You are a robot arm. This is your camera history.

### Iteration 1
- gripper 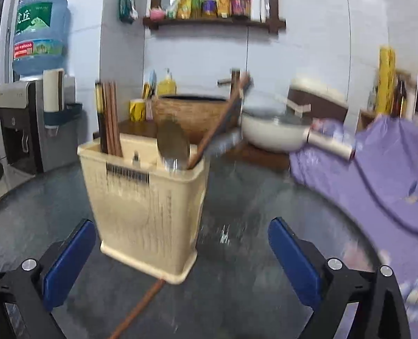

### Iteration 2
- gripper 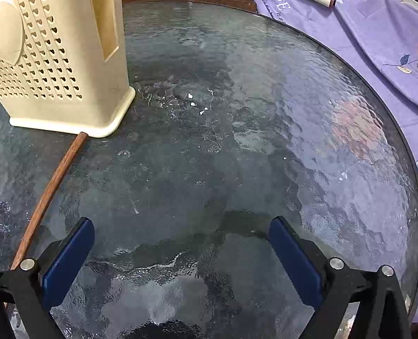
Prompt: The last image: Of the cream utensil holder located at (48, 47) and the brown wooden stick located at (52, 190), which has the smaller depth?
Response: The cream utensil holder

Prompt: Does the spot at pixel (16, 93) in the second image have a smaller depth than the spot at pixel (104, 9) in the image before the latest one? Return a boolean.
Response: True

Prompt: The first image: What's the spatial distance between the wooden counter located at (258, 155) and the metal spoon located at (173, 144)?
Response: ~54.6 centimeters

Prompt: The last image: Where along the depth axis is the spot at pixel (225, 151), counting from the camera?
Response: ~15.2 centimeters

